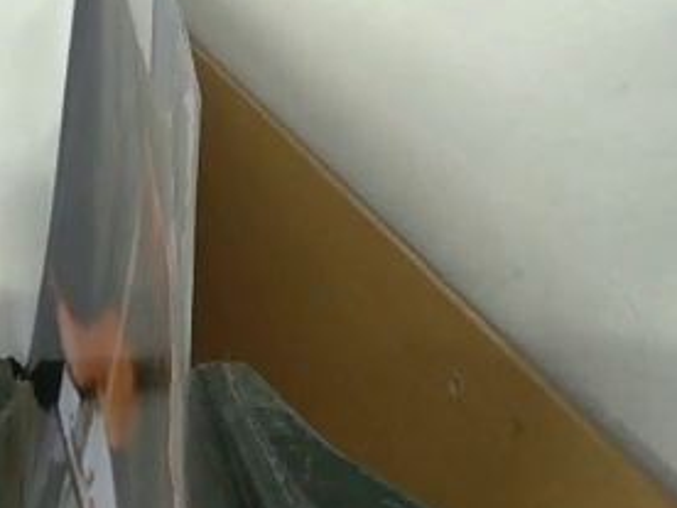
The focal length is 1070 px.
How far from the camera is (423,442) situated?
0.761ft

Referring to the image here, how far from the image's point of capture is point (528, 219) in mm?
211

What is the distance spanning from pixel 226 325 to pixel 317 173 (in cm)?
6.0

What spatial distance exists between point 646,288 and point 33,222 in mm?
315

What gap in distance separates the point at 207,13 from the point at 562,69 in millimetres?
142

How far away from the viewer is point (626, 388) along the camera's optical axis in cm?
19.3

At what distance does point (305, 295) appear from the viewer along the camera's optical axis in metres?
0.267

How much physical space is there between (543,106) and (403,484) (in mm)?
86

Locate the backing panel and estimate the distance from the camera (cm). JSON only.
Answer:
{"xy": [344, 369], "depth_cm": 25.3}

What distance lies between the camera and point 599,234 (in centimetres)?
19.8

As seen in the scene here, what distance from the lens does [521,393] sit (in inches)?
8.19

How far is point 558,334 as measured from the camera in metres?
0.206

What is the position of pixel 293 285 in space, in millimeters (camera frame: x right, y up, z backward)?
(-12, -8, -270)

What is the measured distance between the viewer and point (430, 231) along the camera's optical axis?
0.234 meters

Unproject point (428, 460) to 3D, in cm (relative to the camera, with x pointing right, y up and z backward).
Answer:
(1.7, -4.3, -23.0)
